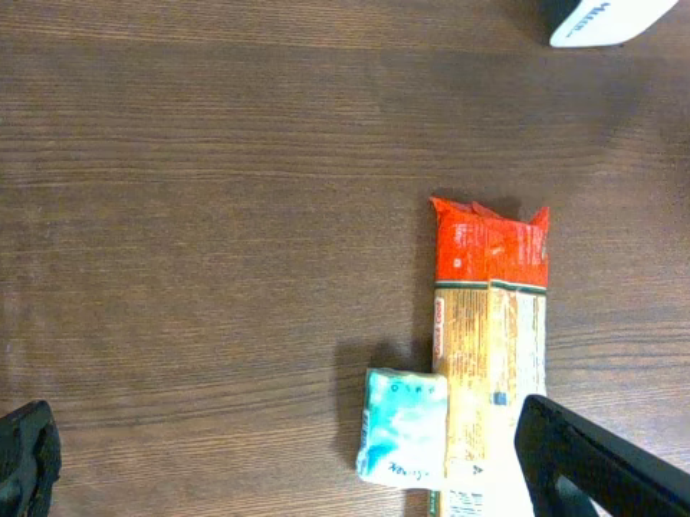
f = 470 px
How far should the end effector advance along its axis to be level with the orange pasta pack at <492, 249>? [cm] Roughly is fine. Answer: 23
Does reaching the orange pasta pack at <492, 249> mean moving the hand left or right? Answer: right
Looking at this photo, what's the depth of the white barcode scanner at <603, 22>? [cm] Roughly is fine. Answer: 37
